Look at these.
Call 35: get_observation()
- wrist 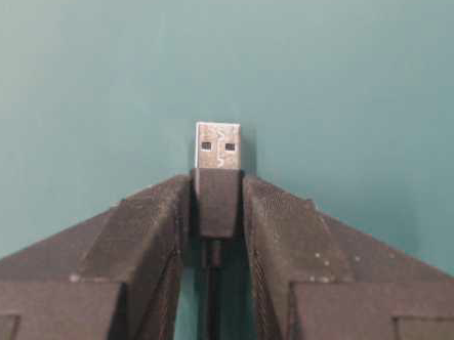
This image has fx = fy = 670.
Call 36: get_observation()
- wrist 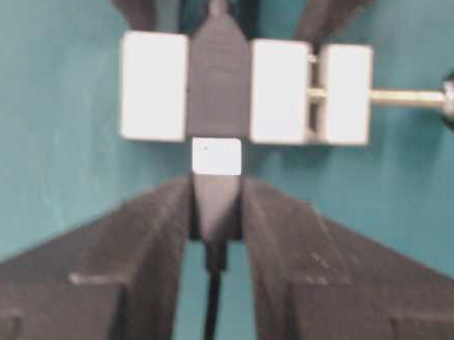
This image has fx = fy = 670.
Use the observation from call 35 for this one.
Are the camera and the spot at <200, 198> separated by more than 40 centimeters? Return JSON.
{"result": false}
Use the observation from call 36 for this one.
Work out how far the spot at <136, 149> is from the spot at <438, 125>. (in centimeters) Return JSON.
{"result_cm": 8.8}
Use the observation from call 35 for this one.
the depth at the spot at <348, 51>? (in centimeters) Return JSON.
{"result_cm": 15.3}
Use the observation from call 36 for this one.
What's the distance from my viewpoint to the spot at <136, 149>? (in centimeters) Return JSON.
{"result_cm": 16.7}
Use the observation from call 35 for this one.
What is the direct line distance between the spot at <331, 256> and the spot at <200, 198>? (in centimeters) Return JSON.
{"result_cm": 7.0}
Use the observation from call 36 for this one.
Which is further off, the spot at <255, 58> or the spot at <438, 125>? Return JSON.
{"result": "spot at <438, 125>"}
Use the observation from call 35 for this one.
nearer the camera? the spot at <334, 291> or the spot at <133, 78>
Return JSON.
{"result": "spot at <334, 291>"}
